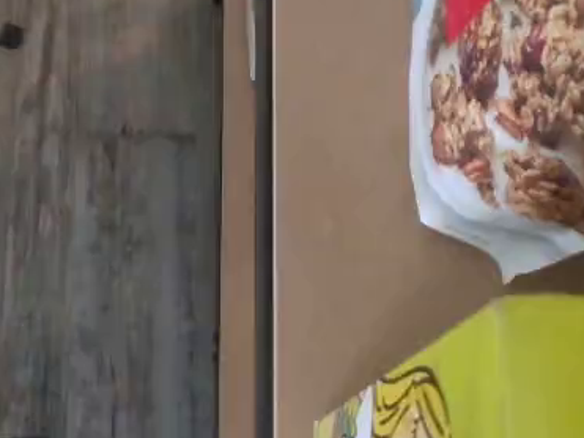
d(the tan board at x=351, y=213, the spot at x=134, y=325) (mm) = 739
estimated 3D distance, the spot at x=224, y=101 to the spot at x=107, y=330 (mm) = 276
